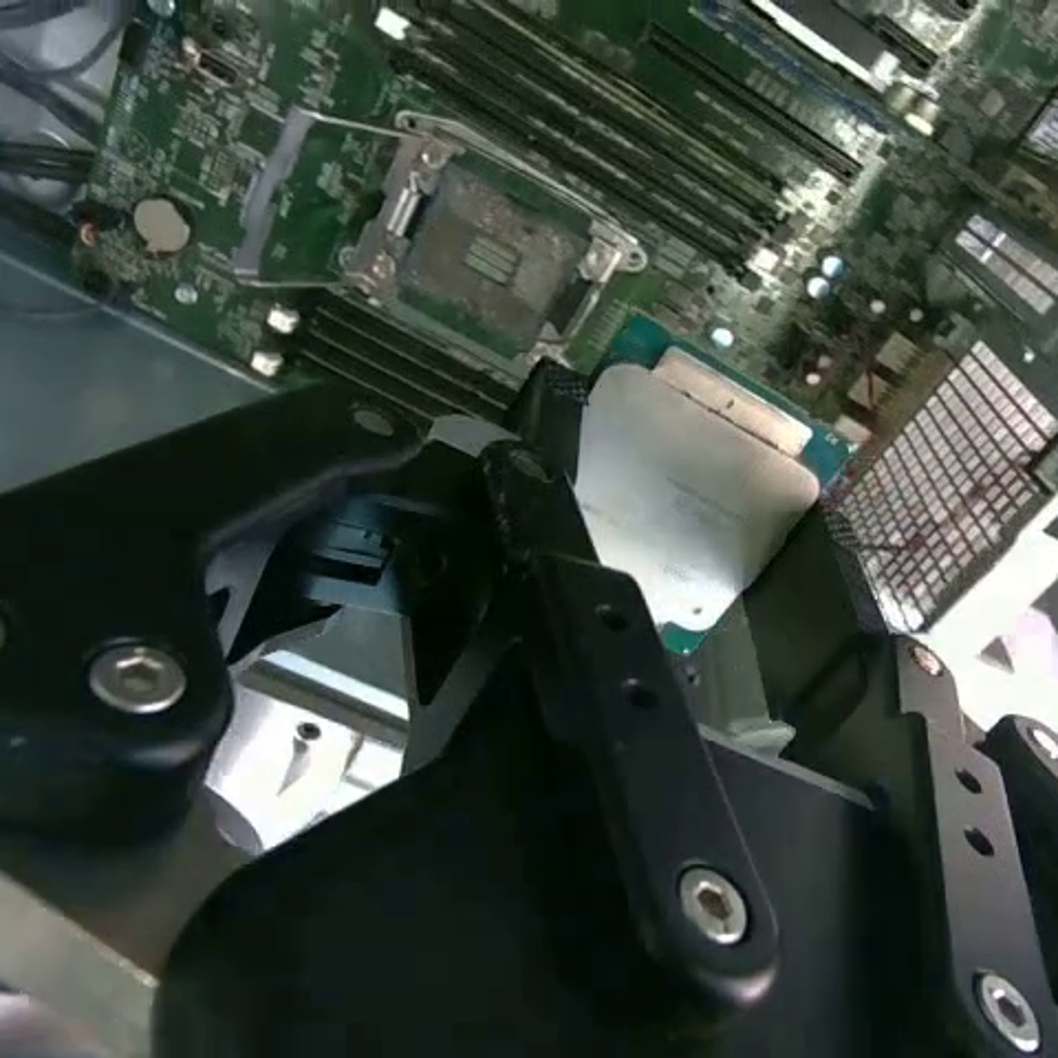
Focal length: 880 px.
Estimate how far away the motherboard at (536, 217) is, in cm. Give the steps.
True size ≈ 32.9 cm
Opposite edges: (82, 217), (966, 217)
Apparent size = 966 − 82 = 884 px
Distance = focal length × true size / apparent size = 880 × 32.9 / 884 = 32.8 cm
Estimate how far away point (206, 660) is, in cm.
6.7
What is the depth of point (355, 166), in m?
0.322
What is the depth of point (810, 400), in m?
0.369
